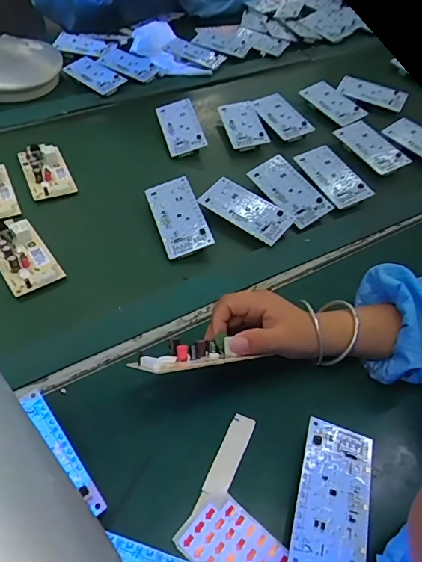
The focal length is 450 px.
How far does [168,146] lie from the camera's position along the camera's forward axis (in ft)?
2.110

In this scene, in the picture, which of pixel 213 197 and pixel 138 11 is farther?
pixel 138 11

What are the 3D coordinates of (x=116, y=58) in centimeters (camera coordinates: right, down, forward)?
(-16.8, -39.4, 79.3)

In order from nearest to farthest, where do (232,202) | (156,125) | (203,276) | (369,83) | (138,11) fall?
(203,276)
(232,202)
(156,125)
(369,83)
(138,11)

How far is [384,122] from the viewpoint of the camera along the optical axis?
750 mm

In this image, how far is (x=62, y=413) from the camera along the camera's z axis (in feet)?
1.267

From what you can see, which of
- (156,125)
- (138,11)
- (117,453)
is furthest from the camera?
(138,11)

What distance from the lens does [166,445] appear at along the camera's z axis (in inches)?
14.76

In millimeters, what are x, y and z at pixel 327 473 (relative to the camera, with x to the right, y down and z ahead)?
(91, 151, 351)

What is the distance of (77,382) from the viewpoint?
40.5cm

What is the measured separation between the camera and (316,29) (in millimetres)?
1032

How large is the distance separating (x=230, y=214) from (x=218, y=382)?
22.9 cm

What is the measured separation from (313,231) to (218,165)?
187mm

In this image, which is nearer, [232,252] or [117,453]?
[117,453]

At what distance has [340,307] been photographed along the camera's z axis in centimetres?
43.4

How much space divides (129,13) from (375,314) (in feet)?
2.956

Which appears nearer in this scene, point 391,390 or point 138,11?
point 391,390

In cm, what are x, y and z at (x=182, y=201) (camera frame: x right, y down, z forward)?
(-3.5, -9.8, 54.8)

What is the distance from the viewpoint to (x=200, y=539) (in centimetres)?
33.0

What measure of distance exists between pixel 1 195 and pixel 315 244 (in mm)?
395

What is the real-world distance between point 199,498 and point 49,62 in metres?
0.726

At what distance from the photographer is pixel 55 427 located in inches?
13.98

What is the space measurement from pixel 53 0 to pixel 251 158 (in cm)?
64.9
